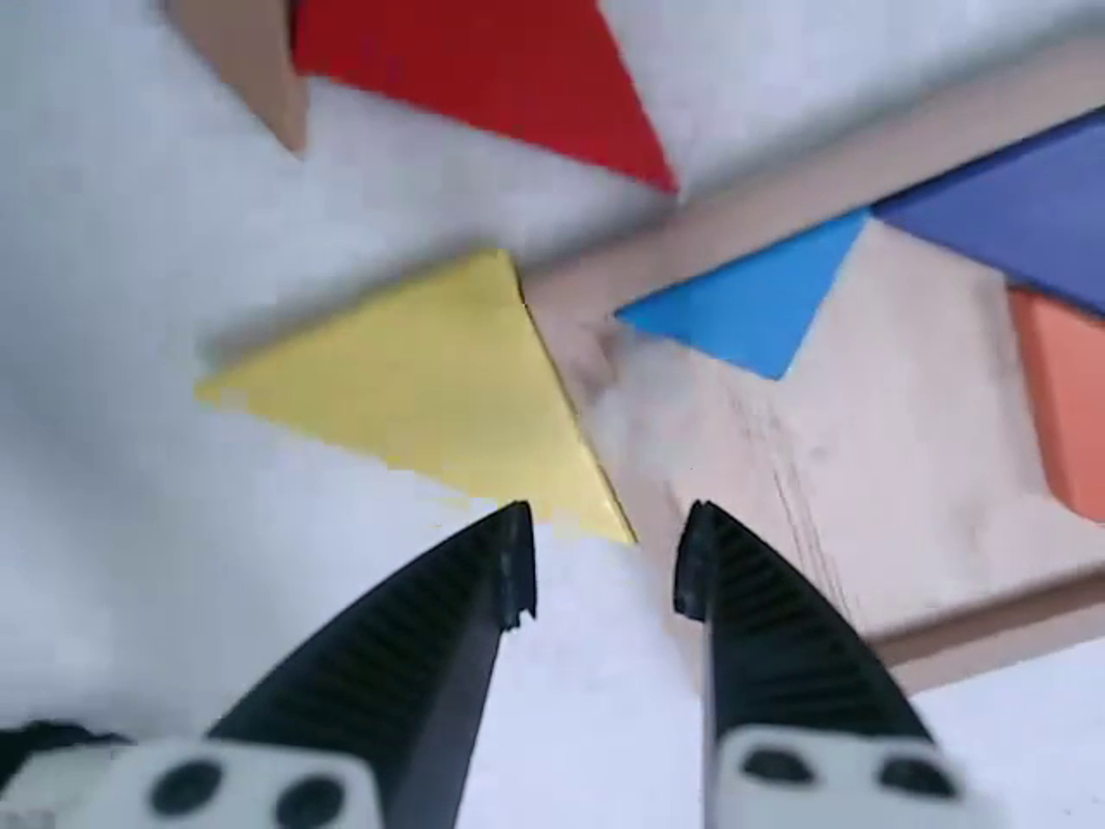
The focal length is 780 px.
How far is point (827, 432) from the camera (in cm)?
16.5
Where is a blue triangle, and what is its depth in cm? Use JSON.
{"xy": [746, 311], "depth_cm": 14.5}
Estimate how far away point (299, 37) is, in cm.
12.8
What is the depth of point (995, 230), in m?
0.14
